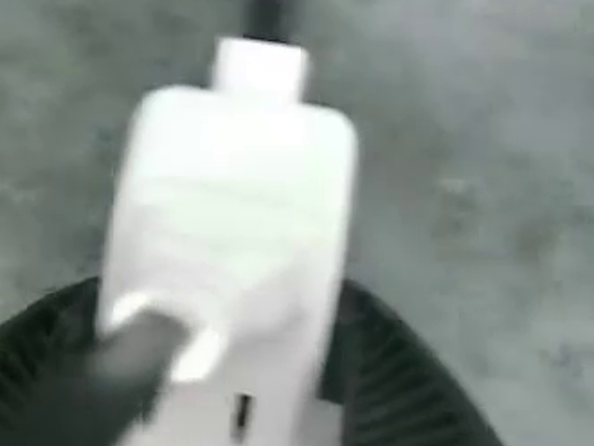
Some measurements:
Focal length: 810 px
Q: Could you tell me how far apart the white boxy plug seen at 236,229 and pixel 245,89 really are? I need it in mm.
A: Looks like 20 millimetres.
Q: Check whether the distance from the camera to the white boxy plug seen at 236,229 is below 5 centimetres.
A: no
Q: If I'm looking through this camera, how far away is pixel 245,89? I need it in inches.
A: It's about 4.2 inches away.
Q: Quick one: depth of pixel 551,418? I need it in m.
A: I'd estimate 0.136 metres.
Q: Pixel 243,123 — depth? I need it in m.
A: That's 0.103 metres.
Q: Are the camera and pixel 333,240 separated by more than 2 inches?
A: yes
